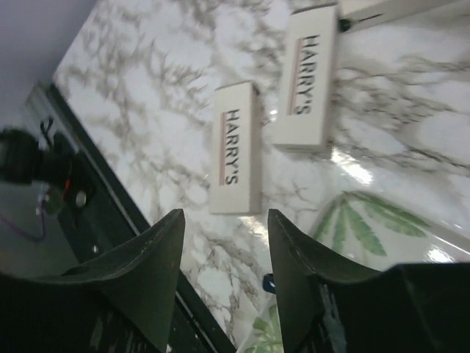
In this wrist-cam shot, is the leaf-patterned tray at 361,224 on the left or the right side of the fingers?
right
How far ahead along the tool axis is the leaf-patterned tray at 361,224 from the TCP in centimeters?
7.5 centimetres
